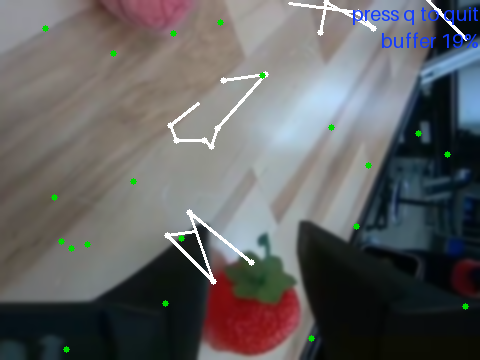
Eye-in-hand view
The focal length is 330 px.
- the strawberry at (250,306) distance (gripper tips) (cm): 3.3
